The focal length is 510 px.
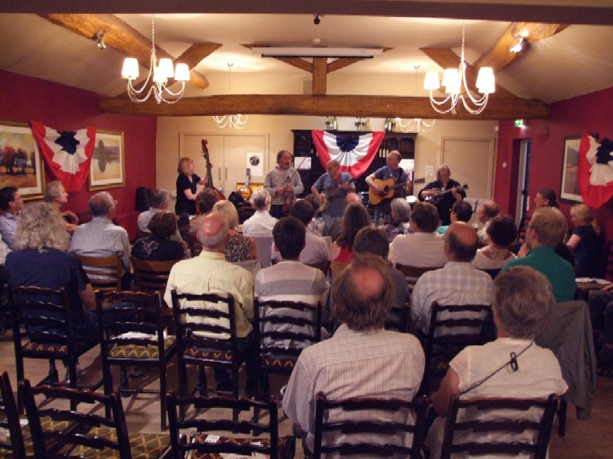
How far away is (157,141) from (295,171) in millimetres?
4391

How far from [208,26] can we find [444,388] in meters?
5.26

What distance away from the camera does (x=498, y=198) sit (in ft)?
30.7

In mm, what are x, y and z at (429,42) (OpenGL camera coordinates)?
(1581, 2409, -6545)

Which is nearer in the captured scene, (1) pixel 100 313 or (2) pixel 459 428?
(2) pixel 459 428

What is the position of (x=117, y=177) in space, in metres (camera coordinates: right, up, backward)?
(-3.06, 0.84, -8.21)

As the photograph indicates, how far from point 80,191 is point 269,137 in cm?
388

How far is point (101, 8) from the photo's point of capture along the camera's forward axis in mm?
3056

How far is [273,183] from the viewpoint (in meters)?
6.72

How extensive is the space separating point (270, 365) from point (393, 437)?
1118mm

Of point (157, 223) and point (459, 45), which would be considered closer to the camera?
point (157, 223)

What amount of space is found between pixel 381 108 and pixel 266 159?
3468 mm

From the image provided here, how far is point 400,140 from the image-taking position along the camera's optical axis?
9.57m

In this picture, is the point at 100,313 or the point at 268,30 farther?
the point at 268,30

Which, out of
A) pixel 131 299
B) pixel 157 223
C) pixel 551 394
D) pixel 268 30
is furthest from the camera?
pixel 268 30

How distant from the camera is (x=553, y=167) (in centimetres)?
706

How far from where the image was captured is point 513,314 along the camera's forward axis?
1778 millimetres

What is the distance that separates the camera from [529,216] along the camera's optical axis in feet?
23.0

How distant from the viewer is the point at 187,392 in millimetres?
2952

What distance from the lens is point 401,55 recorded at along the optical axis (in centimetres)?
751

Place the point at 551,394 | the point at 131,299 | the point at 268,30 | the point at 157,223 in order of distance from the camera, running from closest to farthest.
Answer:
the point at 551,394, the point at 131,299, the point at 157,223, the point at 268,30

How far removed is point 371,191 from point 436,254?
151 inches

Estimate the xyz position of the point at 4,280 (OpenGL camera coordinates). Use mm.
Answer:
(-2520, -429, -4243)
